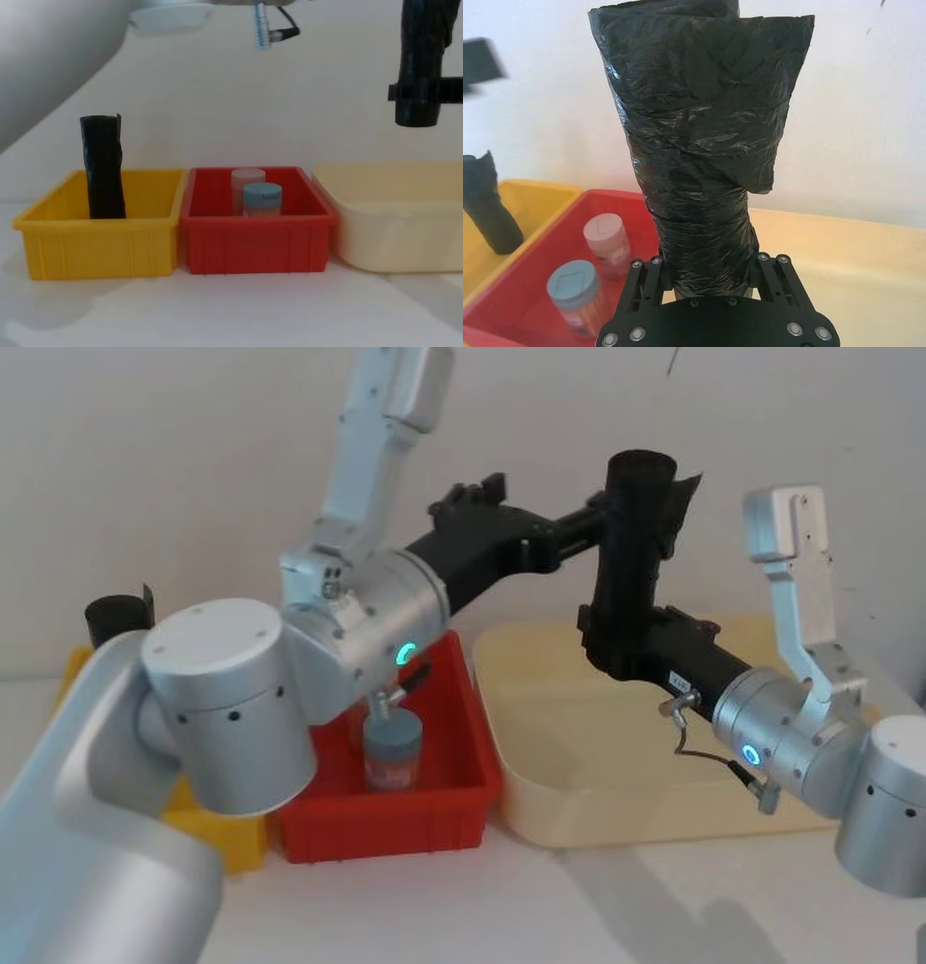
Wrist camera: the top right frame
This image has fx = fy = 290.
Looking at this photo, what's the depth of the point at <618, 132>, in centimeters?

46.2 cm

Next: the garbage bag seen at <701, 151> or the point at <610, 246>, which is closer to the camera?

the garbage bag seen at <701, 151>

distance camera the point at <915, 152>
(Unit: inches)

13.1 in

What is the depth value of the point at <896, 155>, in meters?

0.343 m

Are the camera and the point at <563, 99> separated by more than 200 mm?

yes

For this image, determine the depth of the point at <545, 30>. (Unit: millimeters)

404 mm

